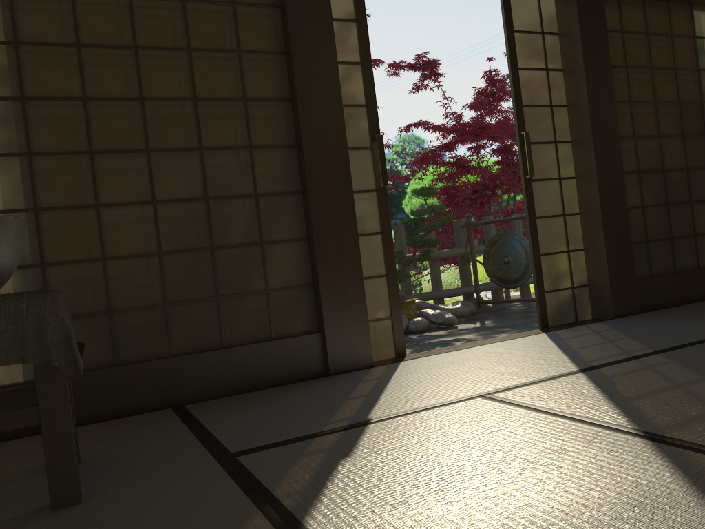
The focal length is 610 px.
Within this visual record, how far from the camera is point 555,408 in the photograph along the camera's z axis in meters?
2.05

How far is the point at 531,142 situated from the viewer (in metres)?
4.07

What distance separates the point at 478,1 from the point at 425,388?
9790 mm

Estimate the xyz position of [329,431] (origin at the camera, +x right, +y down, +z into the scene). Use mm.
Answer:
(-79, 574, 2098)

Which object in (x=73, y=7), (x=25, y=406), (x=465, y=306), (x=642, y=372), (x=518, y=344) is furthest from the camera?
(x=465, y=306)

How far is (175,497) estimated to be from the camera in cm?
163

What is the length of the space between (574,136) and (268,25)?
2212mm

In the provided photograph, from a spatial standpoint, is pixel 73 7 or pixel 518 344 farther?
pixel 518 344

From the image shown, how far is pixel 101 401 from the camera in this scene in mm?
2768

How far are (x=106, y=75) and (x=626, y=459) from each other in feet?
8.79

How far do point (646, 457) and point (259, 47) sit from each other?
8.66 ft

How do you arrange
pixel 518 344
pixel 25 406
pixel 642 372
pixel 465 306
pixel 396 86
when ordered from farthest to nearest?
1. pixel 396 86
2. pixel 465 306
3. pixel 518 344
4. pixel 642 372
5. pixel 25 406

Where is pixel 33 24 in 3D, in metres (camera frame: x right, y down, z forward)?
(-1.45, -1.09, 2.77)

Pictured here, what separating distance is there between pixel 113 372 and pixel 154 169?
98 centimetres

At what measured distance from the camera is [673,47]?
4.54 meters

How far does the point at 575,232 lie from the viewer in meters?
4.21

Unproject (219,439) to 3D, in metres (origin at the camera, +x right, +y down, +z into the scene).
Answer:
(-0.47, 0.62, 2.17)

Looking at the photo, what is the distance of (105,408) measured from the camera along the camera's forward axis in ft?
9.10

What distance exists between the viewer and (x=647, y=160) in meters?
4.38

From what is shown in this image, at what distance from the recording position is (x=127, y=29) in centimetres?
294

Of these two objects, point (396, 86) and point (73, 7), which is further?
point (396, 86)

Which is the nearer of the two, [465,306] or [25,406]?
[25,406]

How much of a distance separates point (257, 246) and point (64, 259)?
0.90 metres
